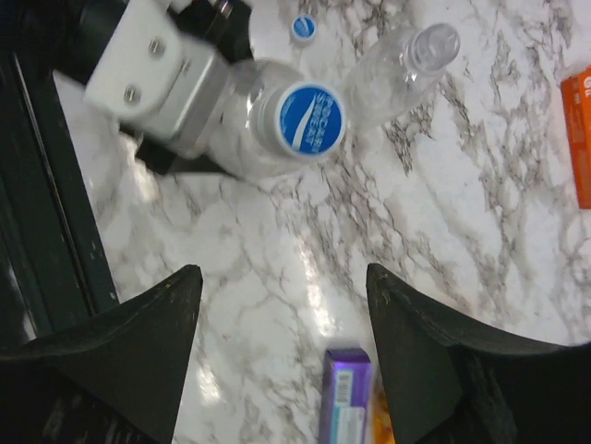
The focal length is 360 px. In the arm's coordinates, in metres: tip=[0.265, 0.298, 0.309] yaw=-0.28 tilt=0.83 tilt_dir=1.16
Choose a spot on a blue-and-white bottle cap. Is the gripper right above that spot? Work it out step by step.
Blue-and-white bottle cap: at (302, 30)
Going straight down, the gripper lands at: (259, 229)
Error right in the picture: about 0.052 m
Error up in the picture: about 0.228 m
Picture right, in the arm's axes = (cos(yaw), sin(yaw)) = (cos(-0.28), sin(-0.28)) = (0.961, -0.276)
Picture up, in the arm's axes = (-sin(yaw), cos(yaw)) = (0.276, 0.961)
Move = error right * picture right + error up * picture up = 0.052 * (0.961, -0.276) + 0.228 * (0.276, 0.961) = (0.113, 0.205) m
Target = tip + move = (0.265, 0.298) + (0.113, 0.205) = (0.378, 0.503) m
Distance to move = sqrt(0.113^2 + 0.205^2) = 0.234 m
Lined up (within 0.02 m)? 0.234 >= 0.02, so no
